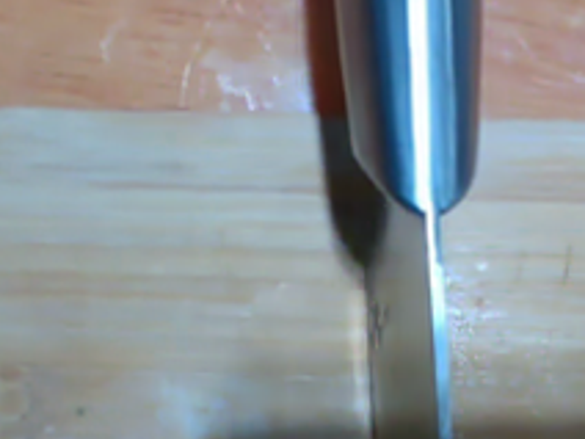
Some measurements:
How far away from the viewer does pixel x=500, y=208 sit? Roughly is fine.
About 10 inches
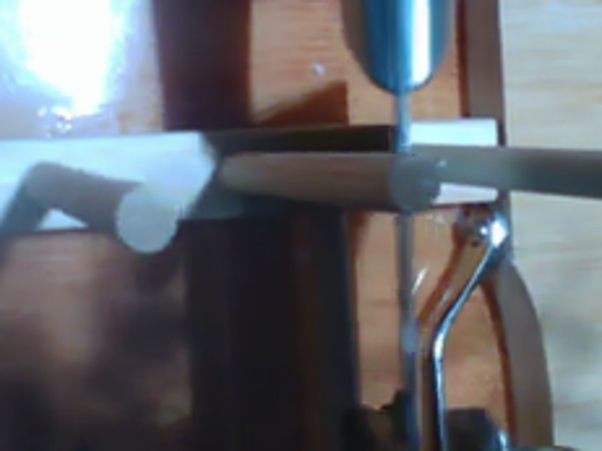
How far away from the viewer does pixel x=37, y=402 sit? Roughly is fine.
About 10 inches
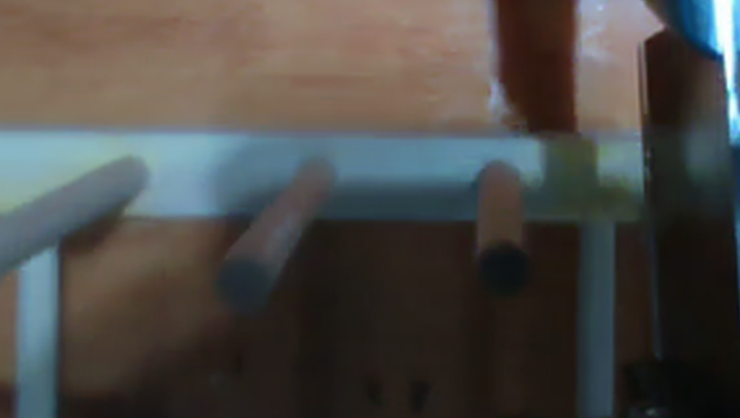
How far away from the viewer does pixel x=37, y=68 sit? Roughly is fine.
About 12 inches
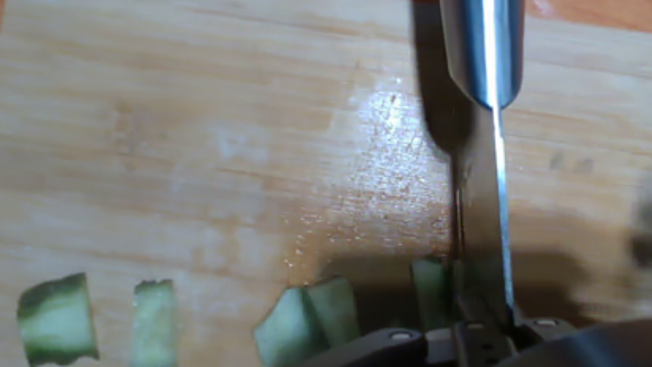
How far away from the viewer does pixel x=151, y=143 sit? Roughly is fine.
About 11 inches
